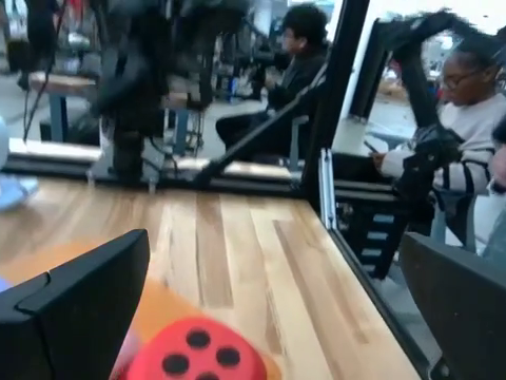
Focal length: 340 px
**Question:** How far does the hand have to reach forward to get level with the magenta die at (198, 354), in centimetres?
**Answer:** 10.4 centimetres ahead.

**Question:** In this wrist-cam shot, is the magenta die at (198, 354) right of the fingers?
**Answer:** no

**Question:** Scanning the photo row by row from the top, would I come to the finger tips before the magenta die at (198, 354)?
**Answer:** Yes.

